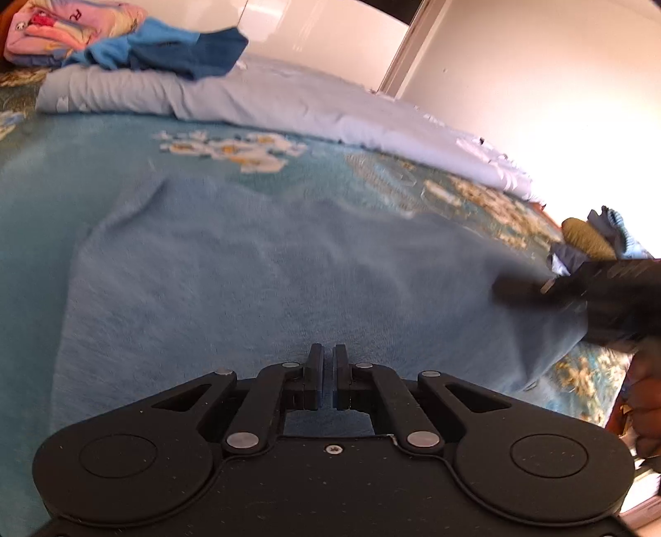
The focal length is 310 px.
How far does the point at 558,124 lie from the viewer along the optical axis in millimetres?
1667

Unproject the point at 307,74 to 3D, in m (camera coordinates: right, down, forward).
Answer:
(-0.090, -0.631, 0.814)

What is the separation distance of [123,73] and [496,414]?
56.0cm

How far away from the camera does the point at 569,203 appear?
1.690 m

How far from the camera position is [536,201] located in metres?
1.007

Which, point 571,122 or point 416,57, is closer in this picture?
point 571,122

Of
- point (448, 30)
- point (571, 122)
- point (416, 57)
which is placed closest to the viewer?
point (571, 122)

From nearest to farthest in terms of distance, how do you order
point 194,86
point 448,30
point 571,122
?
point 194,86 < point 571,122 < point 448,30

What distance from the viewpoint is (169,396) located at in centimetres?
7.7

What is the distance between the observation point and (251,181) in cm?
32.3

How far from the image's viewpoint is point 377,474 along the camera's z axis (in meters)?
0.050

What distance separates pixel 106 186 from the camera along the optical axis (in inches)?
8.83

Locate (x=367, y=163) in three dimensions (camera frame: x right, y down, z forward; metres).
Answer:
(0.053, -0.194, 0.504)

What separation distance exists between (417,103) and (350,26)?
182.3cm

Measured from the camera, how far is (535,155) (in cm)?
190.0

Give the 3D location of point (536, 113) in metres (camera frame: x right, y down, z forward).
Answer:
(1.593, -1.296, 1.815)

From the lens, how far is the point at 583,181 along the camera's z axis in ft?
5.133

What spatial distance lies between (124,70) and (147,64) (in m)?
0.040

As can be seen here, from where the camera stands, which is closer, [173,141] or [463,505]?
[463,505]

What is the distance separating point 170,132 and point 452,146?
69.4 centimetres

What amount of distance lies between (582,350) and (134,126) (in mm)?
723

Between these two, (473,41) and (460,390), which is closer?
(460,390)

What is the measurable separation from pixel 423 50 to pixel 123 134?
3.731 metres
